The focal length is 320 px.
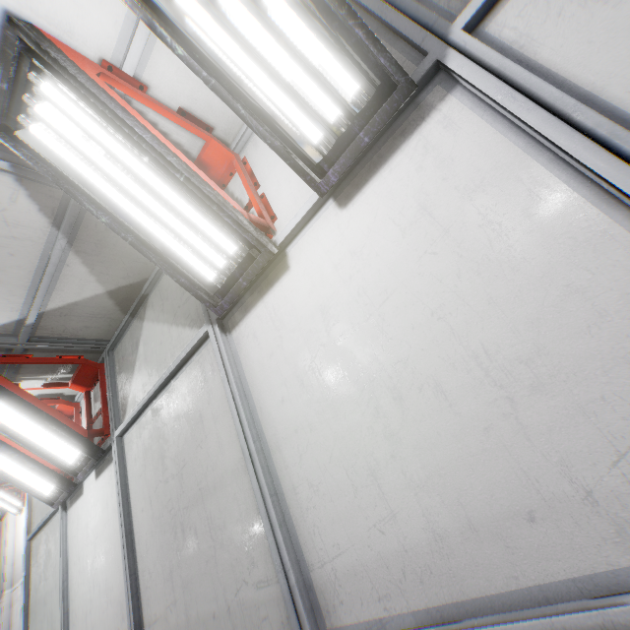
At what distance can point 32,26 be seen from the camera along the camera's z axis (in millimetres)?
1534

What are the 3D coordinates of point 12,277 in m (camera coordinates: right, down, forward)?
(-2.50, -0.31, 2.60)

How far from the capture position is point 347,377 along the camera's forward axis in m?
1.50

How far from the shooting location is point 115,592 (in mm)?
2855

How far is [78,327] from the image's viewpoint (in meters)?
3.34

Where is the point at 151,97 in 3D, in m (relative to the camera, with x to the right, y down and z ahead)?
(-1.01, -1.34, 1.95)

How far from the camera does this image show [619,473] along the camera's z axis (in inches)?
34.6

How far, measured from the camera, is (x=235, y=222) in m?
1.71

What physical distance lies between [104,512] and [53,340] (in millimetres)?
1866

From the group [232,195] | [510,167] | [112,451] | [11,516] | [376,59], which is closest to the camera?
[510,167]

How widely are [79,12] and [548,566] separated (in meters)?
3.06

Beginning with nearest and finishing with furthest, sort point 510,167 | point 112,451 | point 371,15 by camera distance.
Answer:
point 510,167
point 371,15
point 112,451

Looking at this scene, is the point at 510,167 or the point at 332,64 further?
the point at 332,64

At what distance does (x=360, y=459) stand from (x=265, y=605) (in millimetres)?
1044

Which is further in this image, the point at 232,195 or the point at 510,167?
the point at 232,195

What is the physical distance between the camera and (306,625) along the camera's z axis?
142cm

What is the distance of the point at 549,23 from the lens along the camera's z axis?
1.13 m

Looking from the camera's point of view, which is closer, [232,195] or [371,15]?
[371,15]

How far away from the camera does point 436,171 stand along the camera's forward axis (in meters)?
1.34

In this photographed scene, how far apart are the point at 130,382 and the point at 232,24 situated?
3.10m

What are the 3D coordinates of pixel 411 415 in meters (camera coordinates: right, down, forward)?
(0.39, 0.41, 1.28)

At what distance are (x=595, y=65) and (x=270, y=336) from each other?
1750 millimetres

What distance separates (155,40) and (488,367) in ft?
7.97
